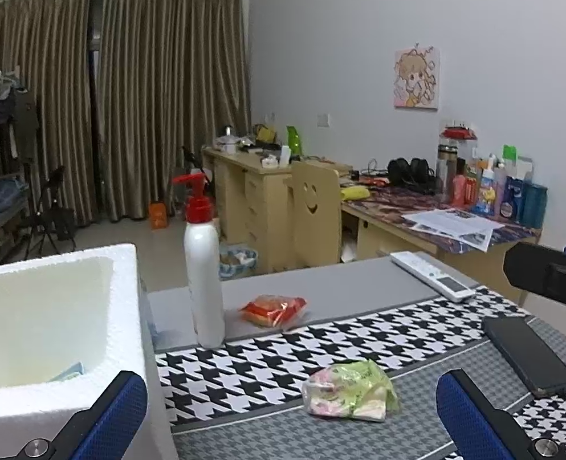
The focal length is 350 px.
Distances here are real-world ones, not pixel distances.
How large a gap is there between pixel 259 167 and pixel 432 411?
1.744 meters

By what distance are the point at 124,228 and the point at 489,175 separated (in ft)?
10.633

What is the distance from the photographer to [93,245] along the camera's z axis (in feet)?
9.387

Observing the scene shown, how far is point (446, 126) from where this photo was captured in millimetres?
1369

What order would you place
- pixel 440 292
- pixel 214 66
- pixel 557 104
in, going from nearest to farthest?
pixel 440 292 < pixel 557 104 < pixel 214 66

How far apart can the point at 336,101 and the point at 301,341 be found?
202.2cm

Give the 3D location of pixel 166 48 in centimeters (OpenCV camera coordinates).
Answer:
(-123.5, -197.0, 326.6)

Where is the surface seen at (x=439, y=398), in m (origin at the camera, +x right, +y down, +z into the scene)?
(0.052, 0.054, 0.098)

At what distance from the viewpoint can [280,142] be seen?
3.099 m

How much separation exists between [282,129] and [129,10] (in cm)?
220.1

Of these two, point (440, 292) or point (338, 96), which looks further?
point (338, 96)

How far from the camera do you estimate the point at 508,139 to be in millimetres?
1086

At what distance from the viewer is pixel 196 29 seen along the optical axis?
331.6 centimetres

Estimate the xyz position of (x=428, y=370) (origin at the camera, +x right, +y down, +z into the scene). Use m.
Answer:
(0.166, 0.157, 0.353)

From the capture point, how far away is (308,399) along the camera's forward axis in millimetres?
297

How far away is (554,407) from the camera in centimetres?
26.4

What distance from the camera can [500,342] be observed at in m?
0.376

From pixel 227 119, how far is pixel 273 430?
3.795 meters

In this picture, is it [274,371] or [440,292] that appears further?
[440,292]

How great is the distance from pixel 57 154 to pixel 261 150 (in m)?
2.229

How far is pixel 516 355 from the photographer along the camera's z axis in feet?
1.129

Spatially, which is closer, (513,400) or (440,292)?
(513,400)

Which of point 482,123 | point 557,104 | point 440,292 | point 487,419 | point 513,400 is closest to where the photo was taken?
point 487,419
